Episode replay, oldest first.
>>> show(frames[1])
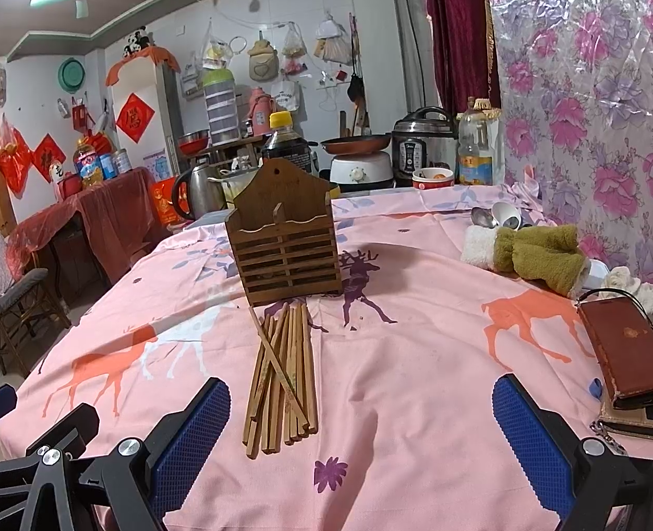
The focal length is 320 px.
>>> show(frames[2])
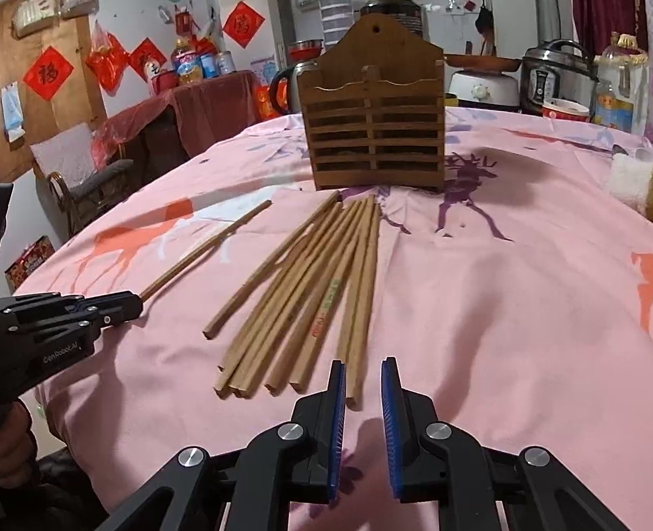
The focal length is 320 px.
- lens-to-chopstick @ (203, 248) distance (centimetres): 29.0
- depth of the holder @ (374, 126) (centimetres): 29.6
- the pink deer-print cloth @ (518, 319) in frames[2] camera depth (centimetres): 15.6
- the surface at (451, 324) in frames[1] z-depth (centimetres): 34.8
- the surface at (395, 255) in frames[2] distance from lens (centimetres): 22.7
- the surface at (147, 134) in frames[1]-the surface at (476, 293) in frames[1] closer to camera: surface at (476, 293) in frames[1]
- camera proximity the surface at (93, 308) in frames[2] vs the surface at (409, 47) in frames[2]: surface at (93, 308) in frames[2]
